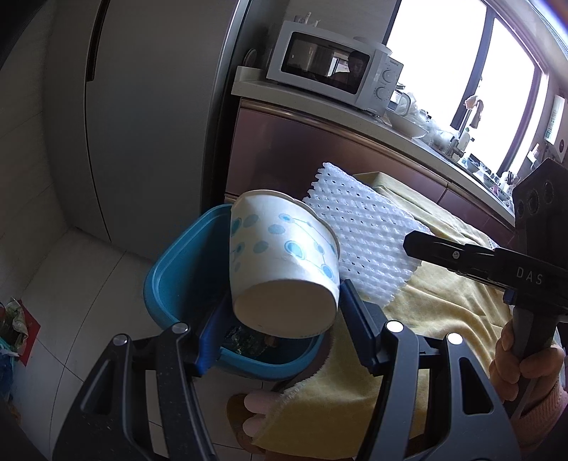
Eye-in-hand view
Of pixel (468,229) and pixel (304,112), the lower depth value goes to pixel (468,229).
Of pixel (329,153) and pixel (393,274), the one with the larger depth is pixel (329,153).
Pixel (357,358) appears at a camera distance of 14.4 cm.
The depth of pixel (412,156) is 55.7 cm.
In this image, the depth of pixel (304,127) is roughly 54.9 cm.
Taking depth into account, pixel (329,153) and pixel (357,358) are 55.2 cm apart.
